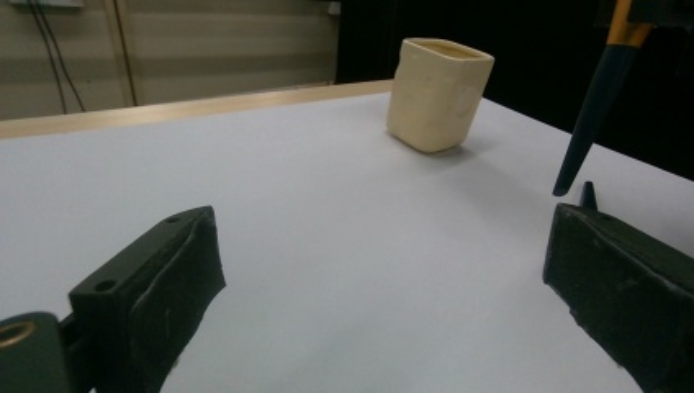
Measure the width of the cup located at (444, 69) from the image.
9.7 cm
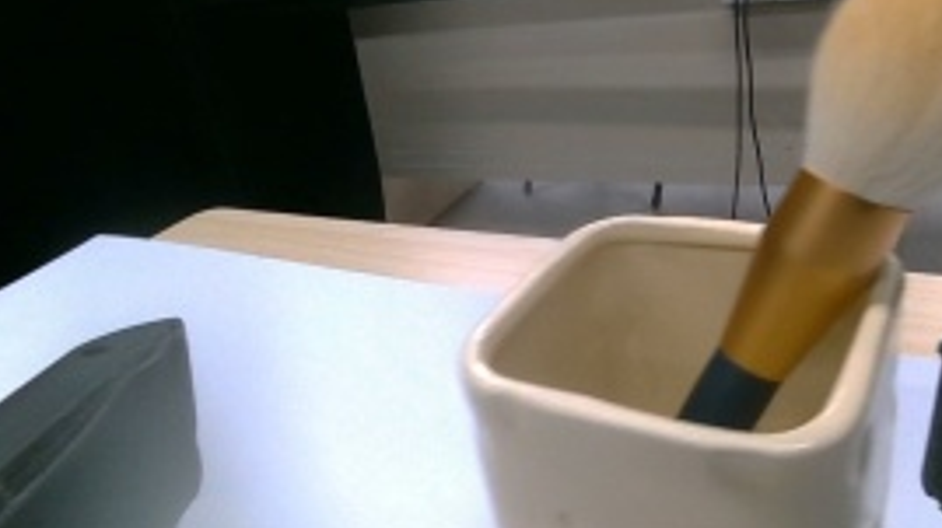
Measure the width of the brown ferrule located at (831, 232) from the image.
2.2 cm
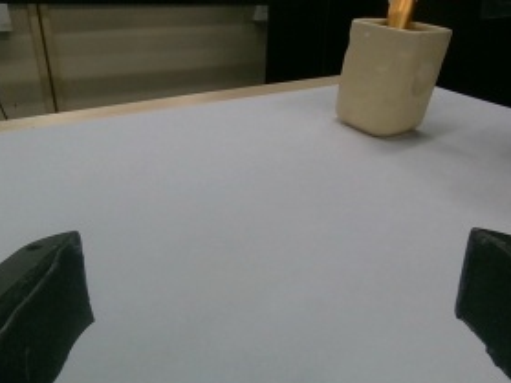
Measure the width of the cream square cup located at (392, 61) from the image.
9.8 cm
